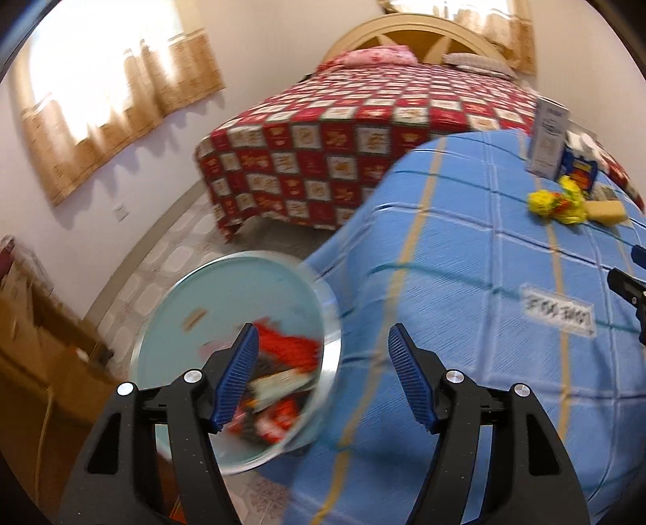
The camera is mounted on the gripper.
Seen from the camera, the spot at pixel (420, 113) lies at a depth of 50.7 cm.
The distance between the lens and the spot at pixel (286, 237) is 119.3 cm.
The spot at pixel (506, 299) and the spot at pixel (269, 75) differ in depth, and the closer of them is the spot at pixel (506, 299).
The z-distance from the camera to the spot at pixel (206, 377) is 7.2 cm.
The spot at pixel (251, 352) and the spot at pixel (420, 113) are 64.5 cm apart.
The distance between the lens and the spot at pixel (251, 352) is 10.4 cm.
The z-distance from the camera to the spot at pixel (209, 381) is 7.2 cm.
